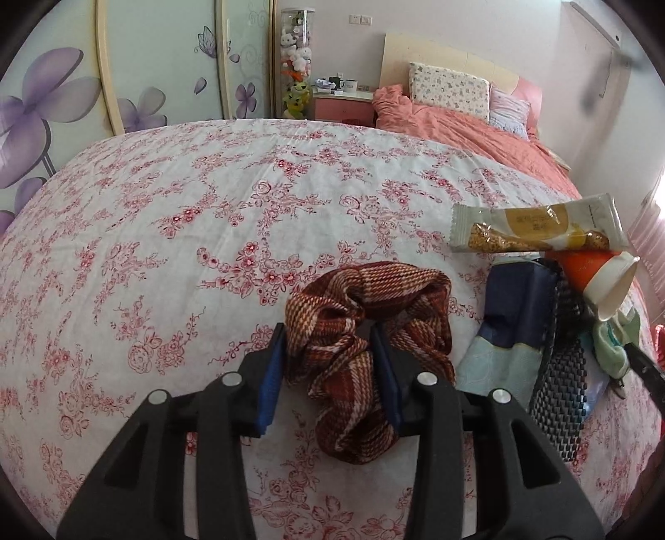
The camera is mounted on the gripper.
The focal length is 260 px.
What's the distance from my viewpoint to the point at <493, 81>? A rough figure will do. 1.31 meters
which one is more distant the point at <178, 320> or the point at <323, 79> the point at <323, 79>
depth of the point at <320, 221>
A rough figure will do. 0.18 meters
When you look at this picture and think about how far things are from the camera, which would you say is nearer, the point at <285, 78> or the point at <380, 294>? the point at <380, 294>
